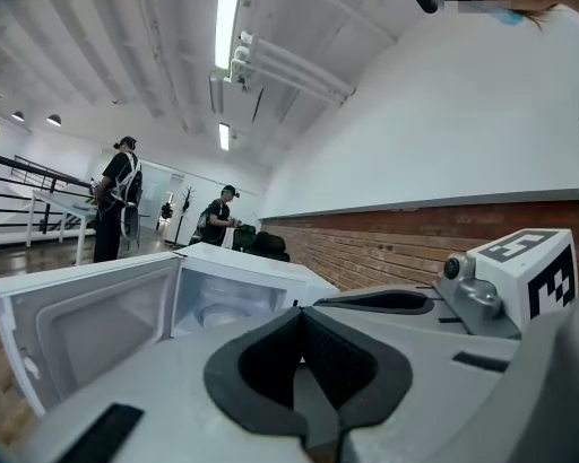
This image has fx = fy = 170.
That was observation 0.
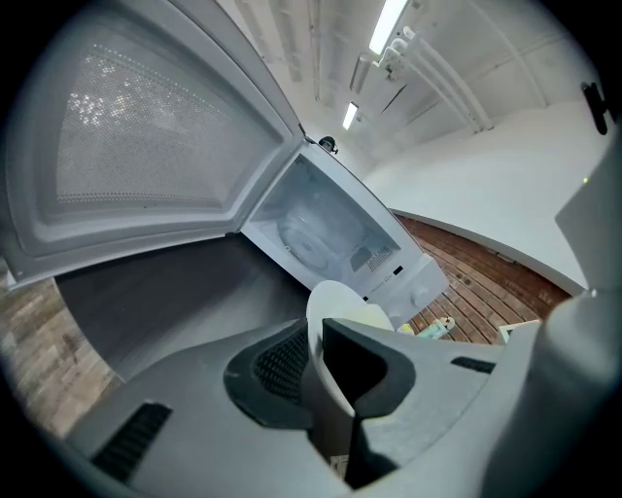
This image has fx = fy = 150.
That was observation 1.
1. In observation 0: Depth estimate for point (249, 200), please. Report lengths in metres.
4.70 m or so.
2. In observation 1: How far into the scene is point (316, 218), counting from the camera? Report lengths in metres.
0.54 m, roughly.
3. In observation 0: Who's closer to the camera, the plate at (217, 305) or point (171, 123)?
The plate at (217, 305) is in front.
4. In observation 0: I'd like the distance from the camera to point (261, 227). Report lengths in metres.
Maybe 4.67 m.
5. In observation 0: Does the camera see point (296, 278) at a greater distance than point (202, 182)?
No
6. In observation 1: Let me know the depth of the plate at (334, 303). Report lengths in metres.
Estimated at 0.14 m.
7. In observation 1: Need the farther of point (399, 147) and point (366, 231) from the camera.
Point (399, 147) is the farther one.
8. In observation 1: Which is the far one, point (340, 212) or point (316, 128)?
The farther one is point (316, 128).
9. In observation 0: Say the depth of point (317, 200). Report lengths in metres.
It's about 1.68 m away.
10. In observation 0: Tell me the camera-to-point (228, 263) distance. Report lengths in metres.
Approximately 0.44 m.
